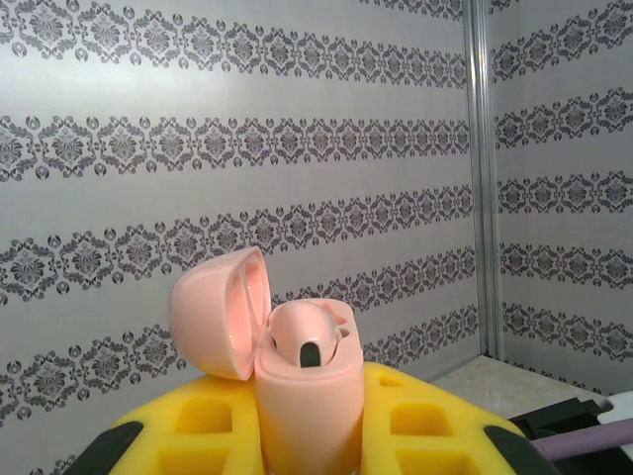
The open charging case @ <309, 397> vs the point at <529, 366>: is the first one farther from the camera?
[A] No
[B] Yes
[A]
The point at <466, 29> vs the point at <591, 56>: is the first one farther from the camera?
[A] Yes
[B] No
[A]
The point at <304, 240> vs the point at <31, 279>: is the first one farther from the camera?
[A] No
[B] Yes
[B]
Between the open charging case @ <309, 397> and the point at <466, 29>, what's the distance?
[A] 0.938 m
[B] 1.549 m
[A]
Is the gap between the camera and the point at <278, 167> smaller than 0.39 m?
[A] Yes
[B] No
[B]
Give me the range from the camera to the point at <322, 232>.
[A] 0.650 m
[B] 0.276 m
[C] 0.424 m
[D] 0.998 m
[A]
